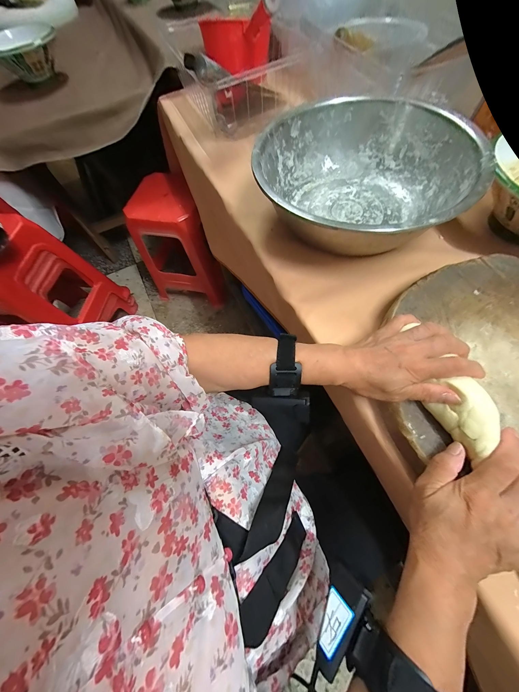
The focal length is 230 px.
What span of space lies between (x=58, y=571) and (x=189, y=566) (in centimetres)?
8.1

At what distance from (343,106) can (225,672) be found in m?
0.729

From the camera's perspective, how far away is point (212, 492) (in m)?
0.245

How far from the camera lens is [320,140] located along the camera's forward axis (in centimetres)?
46.1

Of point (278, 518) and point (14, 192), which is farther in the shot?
point (14, 192)

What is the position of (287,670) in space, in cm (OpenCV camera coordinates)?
(3.0, 33.6, 24.0)

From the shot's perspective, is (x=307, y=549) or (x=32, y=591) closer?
(x=32, y=591)

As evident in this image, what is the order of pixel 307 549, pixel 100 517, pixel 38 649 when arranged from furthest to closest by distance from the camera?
pixel 307 549 → pixel 100 517 → pixel 38 649

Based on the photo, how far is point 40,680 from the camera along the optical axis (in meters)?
0.092

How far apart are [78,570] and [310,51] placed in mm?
928

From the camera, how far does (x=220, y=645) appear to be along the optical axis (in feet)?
0.491

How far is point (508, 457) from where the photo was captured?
7.89 inches

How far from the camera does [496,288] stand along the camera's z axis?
31.3cm

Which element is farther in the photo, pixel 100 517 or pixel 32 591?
pixel 100 517

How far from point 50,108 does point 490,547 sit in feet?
4.368

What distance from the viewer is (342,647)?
198mm

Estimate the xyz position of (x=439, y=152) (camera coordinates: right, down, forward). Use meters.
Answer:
(0.312, -0.335, 0.400)

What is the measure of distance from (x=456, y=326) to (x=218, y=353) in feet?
0.997

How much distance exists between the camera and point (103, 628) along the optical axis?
0.119 m

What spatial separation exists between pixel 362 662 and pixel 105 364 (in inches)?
12.60

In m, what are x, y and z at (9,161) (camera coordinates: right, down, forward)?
(-0.795, -0.587, 0.735)

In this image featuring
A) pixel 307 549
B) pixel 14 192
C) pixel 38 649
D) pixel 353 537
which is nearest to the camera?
pixel 38 649

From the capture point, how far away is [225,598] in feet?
0.559
